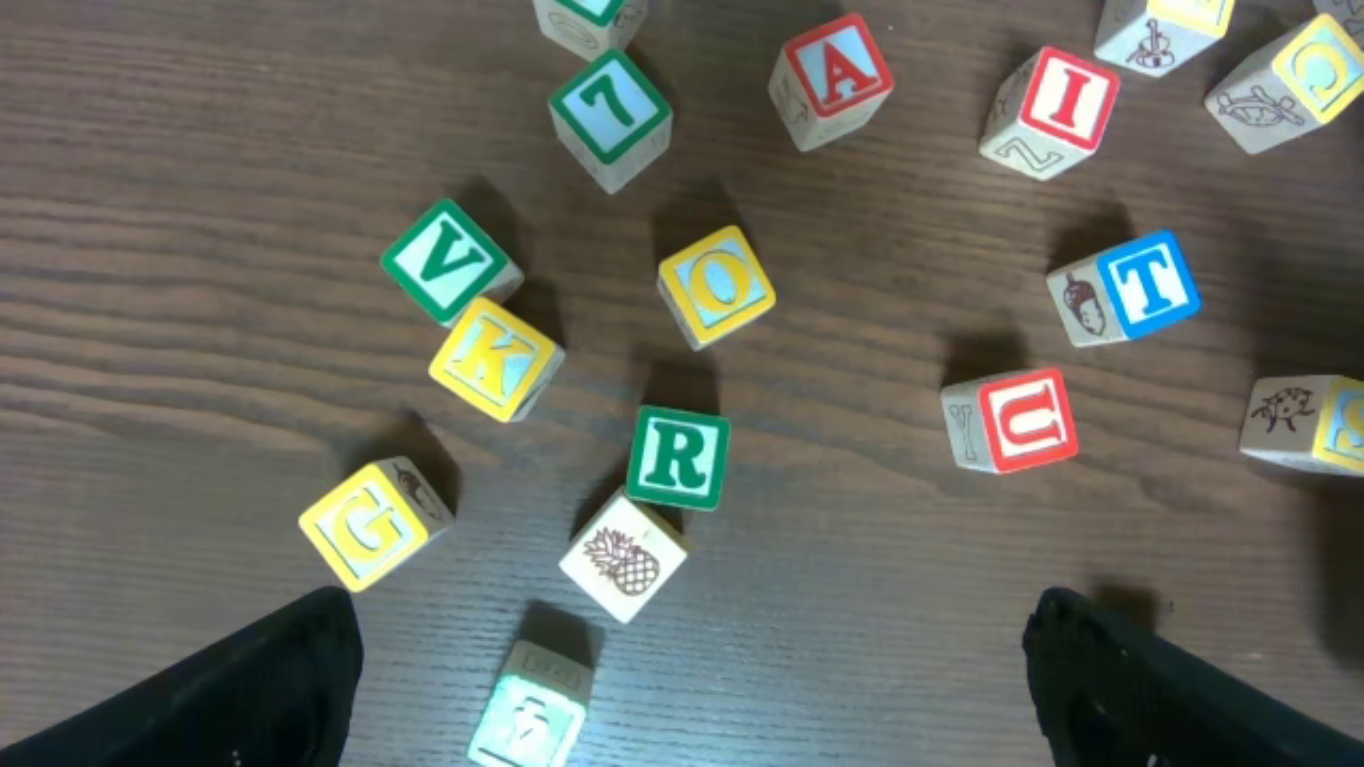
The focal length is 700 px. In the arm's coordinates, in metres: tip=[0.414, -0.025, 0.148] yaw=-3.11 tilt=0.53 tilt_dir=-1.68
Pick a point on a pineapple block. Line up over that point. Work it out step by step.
Pineapple block: at (627, 552)
Spot straight below the gripper: (652, 517)
Gap right in the picture ≈ -0.007 m
Gap up in the picture ≈ -0.012 m
Picture right, in the arm's axes = (cos(yaw), sin(yaw)) = (cos(-3.11), sin(-3.11)) = (-1.000, -0.032)
Picture up, in the arm's axes = (-sin(yaw), cos(yaw)) = (0.032, -1.000)
Move = gap right · picture right + gap up · picture up = -0.007 · (-1.000, -0.032) + (-0.012) · (0.032, -1.000) = (0.007, 0.012) m
New position = tip + move = (0.414, -0.025) + (0.007, 0.012) = (0.421, -0.013) m
Distance to move = √(0.007² + 0.012²) = 0.014 m
Already lined up (within 0.02 m)? 0.014 < 0.02, so yes
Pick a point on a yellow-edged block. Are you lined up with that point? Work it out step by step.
Yellow-edged block: at (717, 290)
Spot straight below the gripper: (652, 517)
Gap right in the picture ≈ 0.020 m
Gap up in the picture ≈ 0.072 m
Picture right, in the arm's axes = (cos(yaw), sin(yaw)) = (cos(-3.11), sin(-3.11)) = (-1.000, -0.032)
Picture up, in the arm's axes = (-sin(yaw), cos(yaw)) = (0.032, -1.000)
Move = gap right · picture right + gap up · picture up = 0.020 · (-1.000, -0.032) + 0.072 · (0.032, -1.000) = (-0.018, -0.073) m
New position = tip + move = (0.414, -0.025) + (-0.018, -0.073) = (0.396, -0.098) m
Distance to move = √((-0.018)² + (-0.073)²) = 0.075 m
Lined up (within 0.02 m)? 0.075 ≥ 0.02, so no
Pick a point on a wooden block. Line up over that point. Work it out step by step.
Wooden block: at (380, 514)
Spot straight below the gripper: (652, 517)
Gap right in the picture ≈ -0.084 m
Gap up in the picture ≈ 0.001 m
Picture right, in the arm's axes = (cos(yaw), sin(yaw)) = (cos(-3.11), sin(-3.11)) = (-1.000, -0.032)
Picture up, in the arm's axes = (-sin(yaw), cos(yaw)) = (0.032, -1.000)
Move = gap right · picture right + gap up · picture up = -0.084 · (-1.000, -0.032) + 0.001 · (0.032, -1.000) = (0.084, 0.002) m
New position = tip + move = (0.414, -0.025) + (0.084, 0.002) = (0.498, -0.023) m
Distance to move = √(0.084² + 0.002²) = 0.084 m
Already lined up (within 0.02 m)? 0.084 ≥ 0.02, so no
